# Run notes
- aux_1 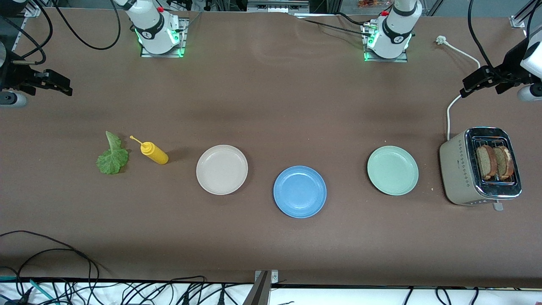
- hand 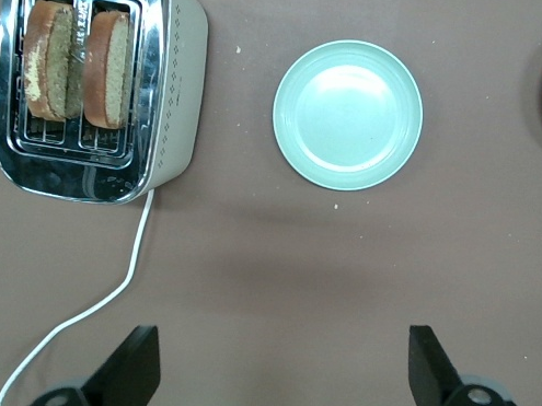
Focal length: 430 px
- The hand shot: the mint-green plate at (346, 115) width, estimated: 20.1 cm.
